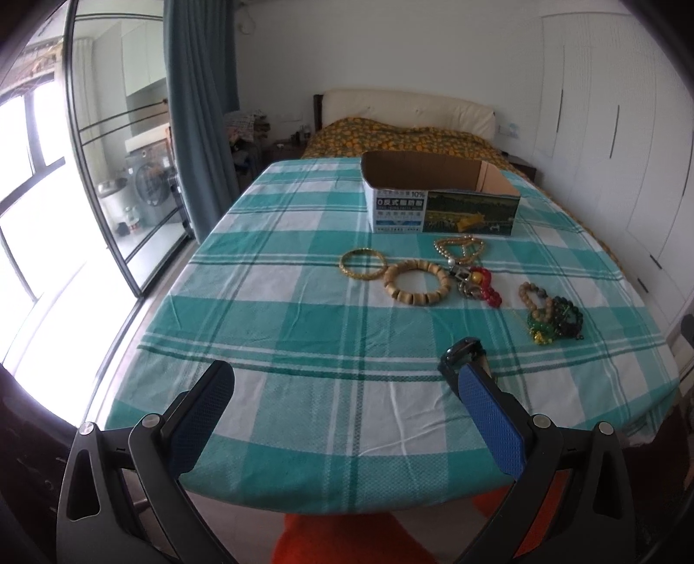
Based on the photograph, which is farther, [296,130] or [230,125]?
[296,130]

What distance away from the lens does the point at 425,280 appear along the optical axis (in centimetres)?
35.2

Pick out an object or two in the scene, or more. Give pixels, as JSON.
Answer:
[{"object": "blown-out window", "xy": [26, 182]}]

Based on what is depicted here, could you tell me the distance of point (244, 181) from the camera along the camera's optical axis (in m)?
2.11

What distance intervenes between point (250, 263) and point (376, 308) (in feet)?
0.66

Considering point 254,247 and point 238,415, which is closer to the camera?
point 238,415

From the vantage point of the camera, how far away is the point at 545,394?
209 millimetres

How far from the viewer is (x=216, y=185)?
1.66m

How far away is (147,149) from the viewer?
1.73m

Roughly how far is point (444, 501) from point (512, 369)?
0.508 ft

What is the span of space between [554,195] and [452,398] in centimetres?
286.8

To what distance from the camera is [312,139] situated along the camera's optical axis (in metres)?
2.08

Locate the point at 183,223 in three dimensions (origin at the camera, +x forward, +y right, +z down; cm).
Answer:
(176.5, -124.9, -49.8)

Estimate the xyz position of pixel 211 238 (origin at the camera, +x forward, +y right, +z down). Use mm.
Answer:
(452, -250, -92)

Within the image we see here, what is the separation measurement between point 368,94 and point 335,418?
99.05 inches

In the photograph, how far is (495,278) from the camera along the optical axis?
35.1 centimetres

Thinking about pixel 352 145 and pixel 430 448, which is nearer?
pixel 430 448

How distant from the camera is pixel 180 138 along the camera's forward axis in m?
1.30
